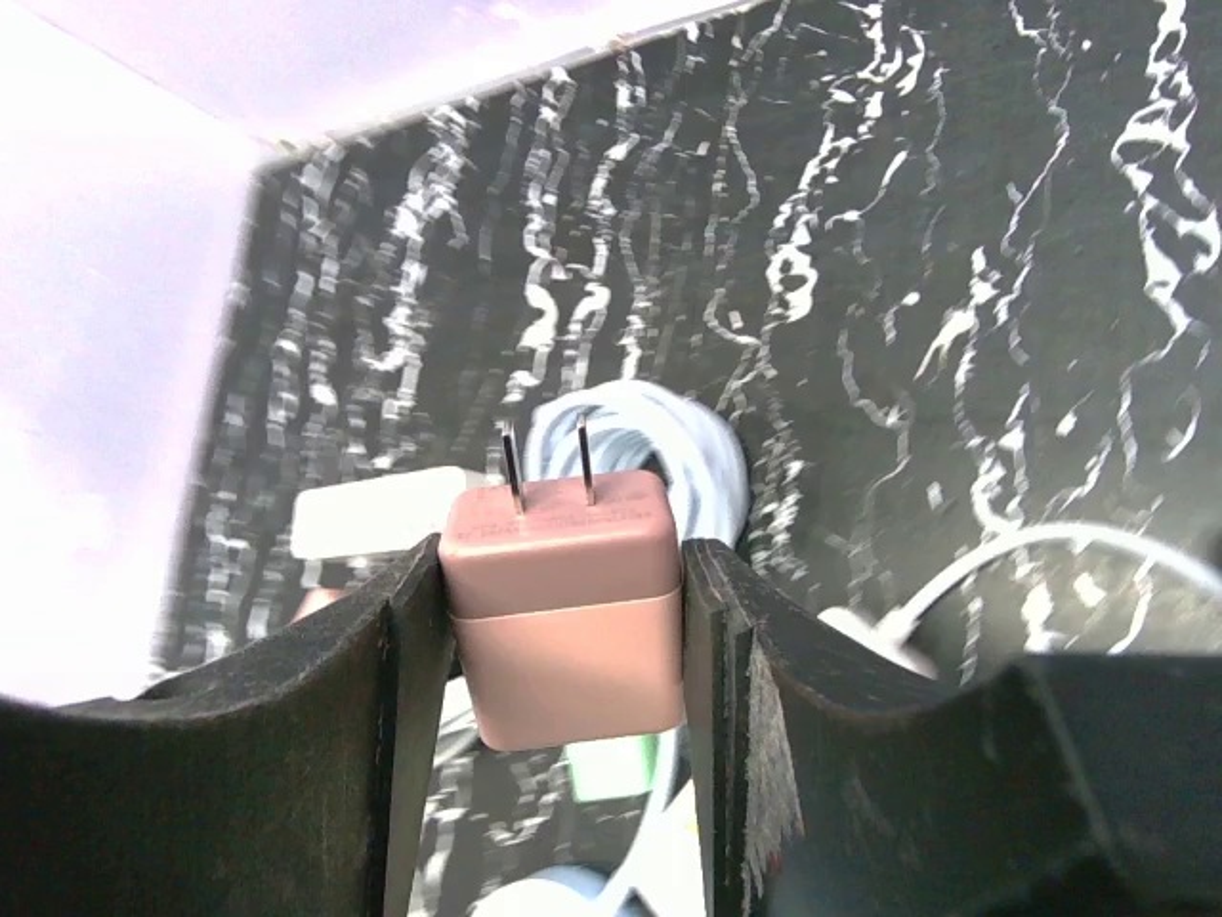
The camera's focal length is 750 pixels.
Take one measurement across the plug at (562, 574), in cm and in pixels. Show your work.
Actual size: about 4.9 cm
Edge pixels: (549, 480), (585, 740)
Size in the image = sqrt((585 - 549)^2 + (740 - 480)^2) = 262 px
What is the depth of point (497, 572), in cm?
12.7
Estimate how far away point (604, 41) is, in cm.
50.3
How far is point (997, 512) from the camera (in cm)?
31.7
